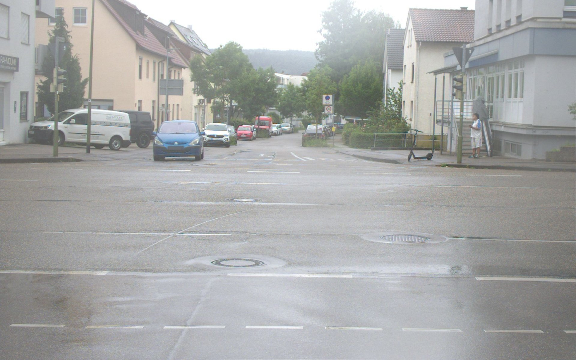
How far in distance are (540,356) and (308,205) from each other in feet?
40.7

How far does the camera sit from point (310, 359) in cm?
780

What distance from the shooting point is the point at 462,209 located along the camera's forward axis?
19.8 metres

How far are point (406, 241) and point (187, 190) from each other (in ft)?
26.6

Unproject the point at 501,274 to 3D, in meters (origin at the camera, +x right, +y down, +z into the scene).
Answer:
(2.70, 1.23, 12.89)

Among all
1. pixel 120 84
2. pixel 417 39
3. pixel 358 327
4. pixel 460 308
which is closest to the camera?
pixel 358 327

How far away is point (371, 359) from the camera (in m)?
7.86

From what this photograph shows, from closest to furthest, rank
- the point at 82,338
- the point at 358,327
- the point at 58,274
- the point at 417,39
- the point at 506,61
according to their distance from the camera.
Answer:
the point at 82,338, the point at 358,327, the point at 58,274, the point at 506,61, the point at 417,39

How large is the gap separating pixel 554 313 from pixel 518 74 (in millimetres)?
33806

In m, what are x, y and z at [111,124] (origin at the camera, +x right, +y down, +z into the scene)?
(-8.07, -2.38, 47.51)

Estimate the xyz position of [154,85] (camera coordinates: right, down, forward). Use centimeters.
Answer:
(-901, -617, 7008)

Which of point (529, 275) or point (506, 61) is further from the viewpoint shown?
point (506, 61)

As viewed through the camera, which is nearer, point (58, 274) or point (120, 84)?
point (58, 274)

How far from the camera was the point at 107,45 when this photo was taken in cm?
6580

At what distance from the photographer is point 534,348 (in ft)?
27.7

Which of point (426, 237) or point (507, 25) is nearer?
point (426, 237)

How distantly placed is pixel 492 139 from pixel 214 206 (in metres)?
21.8

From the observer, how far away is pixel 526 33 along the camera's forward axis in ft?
129

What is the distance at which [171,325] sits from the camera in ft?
30.5

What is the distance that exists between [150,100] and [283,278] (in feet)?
190

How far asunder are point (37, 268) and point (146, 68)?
54.7 meters

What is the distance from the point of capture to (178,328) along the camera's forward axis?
9183 millimetres

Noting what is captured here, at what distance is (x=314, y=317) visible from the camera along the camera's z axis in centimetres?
992
